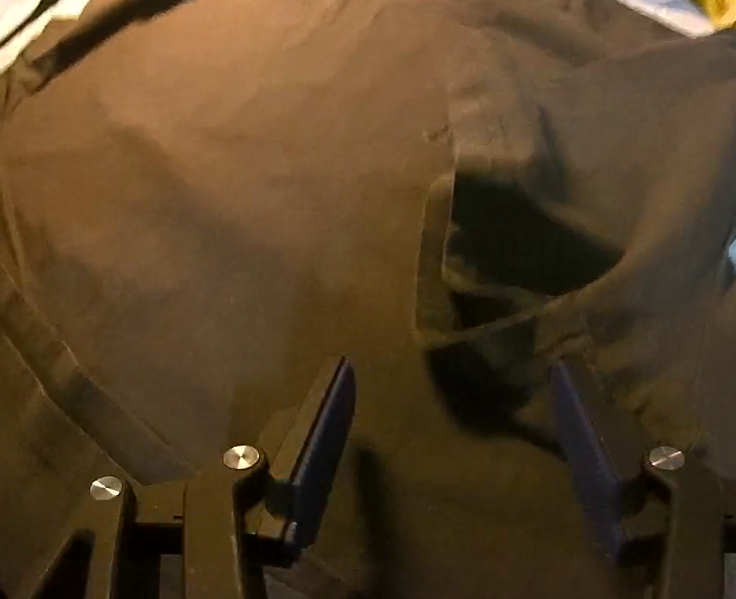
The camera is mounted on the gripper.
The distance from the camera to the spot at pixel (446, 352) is 13.7 cm.
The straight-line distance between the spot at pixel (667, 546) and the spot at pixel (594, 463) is 2.5 cm.
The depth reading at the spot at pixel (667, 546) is 5.3 cm.
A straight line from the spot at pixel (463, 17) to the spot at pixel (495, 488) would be 25.1 cm long.
